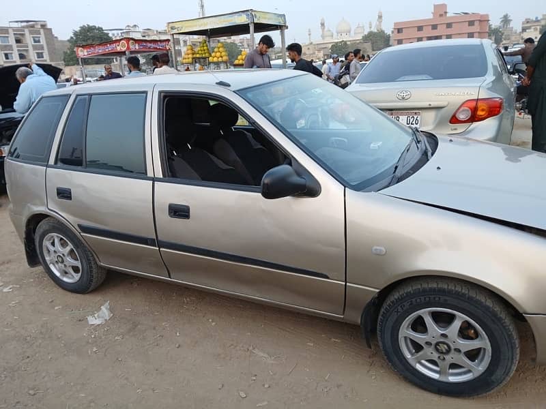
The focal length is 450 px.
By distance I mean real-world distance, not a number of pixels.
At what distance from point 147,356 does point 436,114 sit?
3.34 metres

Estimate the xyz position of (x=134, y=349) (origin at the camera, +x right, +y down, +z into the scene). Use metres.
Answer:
(-0.90, 0.94, 2.91)

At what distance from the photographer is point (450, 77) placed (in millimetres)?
4672

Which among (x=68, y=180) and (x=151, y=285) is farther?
(x=151, y=285)

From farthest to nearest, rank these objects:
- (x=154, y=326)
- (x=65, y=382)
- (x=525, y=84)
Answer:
(x=525, y=84) > (x=154, y=326) > (x=65, y=382)

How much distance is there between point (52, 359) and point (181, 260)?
3.46 feet

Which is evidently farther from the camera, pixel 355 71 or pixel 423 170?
pixel 355 71

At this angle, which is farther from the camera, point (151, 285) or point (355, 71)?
point (355, 71)

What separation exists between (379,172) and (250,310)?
1.42 m

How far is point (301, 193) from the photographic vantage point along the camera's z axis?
2.28 meters

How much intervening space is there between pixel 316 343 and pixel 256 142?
1466 mm

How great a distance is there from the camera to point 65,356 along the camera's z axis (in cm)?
288

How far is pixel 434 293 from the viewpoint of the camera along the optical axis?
2.11 meters

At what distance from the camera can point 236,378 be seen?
2.58 m

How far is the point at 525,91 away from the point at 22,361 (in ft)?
24.9

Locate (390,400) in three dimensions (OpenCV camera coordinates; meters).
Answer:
(0.61, 1.01, 2.31)

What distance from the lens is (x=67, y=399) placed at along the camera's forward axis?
2520 millimetres

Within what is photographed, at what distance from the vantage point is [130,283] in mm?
3809

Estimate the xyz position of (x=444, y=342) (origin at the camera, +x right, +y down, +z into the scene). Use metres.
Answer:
(0.84, 0.68, 2.20)

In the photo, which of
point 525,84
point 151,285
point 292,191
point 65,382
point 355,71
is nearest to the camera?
point 292,191

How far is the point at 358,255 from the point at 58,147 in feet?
7.74

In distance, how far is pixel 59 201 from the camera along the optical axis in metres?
3.27

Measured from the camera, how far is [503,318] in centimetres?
203
